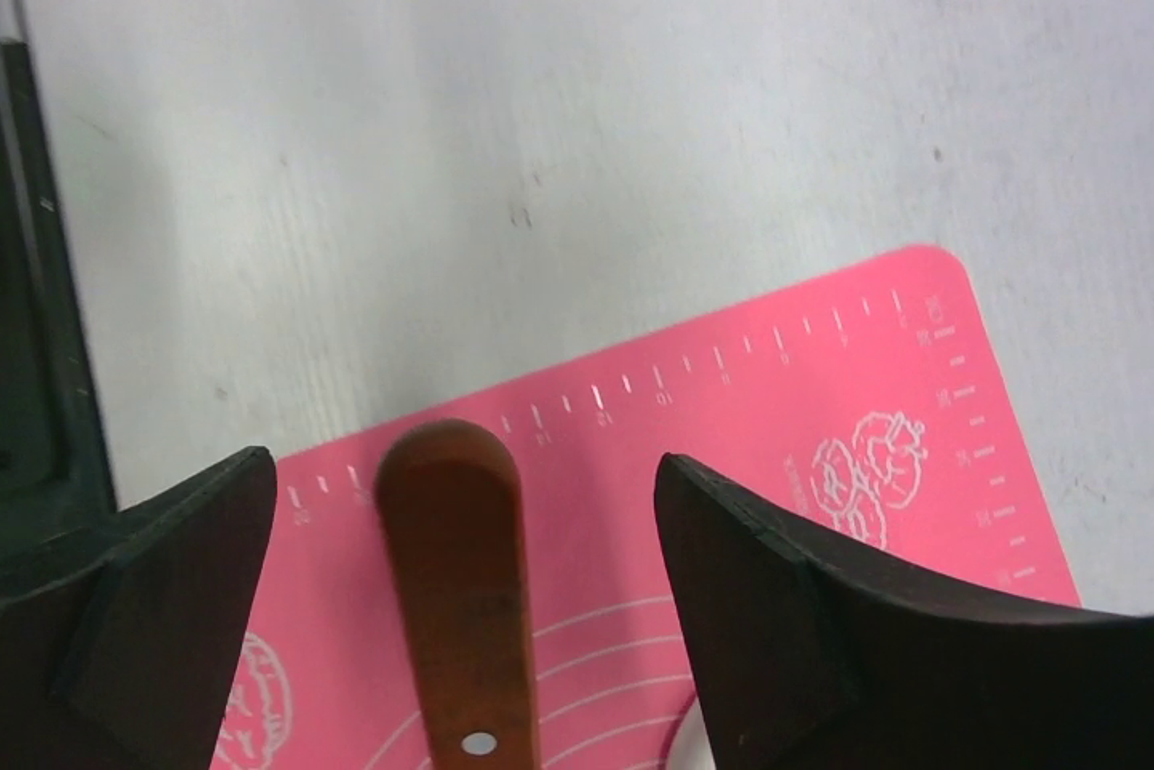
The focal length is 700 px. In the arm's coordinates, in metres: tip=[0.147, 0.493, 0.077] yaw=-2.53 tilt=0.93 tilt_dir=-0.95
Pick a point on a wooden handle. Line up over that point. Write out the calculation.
Wooden handle: pixel (446, 485)
Where the gripper would land: (463, 469)
Gap right in the image: about -0.001 m
Gap up in the image: about 0.000 m
Image right, in the arm's axes = (cos(yaw), sin(yaw)) = (cos(-2.53), sin(-2.53)) = (-0.819, -0.574)
Image up, in the arm's axes = (-sin(yaw), cos(yaw)) = (0.574, -0.819)
Move = gap right * image right + gap up * image up = -0.001 * (-0.819, -0.574) + 0.000 * (0.574, -0.819) = (0.001, 0.001) m
Goal = tip + move = (0.147, 0.493) + (0.001, 0.001) = (0.148, 0.494) m
Distance to move = sqrt(0.001^2 + 0.001^2) = 0.001 m
Lined up before the move (within 0.02 m)? 0.001 < 0.02, so yes
